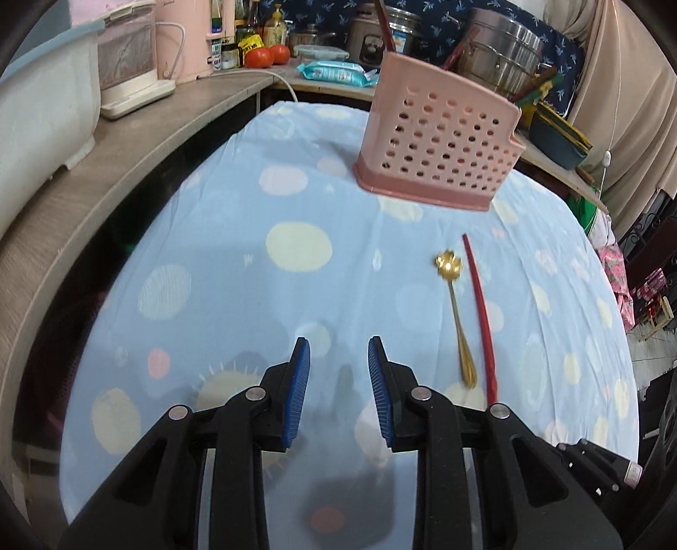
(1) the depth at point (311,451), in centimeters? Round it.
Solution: 12cm
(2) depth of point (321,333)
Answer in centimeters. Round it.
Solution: 17cm
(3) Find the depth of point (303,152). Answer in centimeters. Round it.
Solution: 29cm
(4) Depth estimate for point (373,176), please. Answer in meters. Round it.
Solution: 0.25m
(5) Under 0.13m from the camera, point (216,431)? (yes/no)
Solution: Yes
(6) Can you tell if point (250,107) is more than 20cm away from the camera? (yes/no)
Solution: Yes
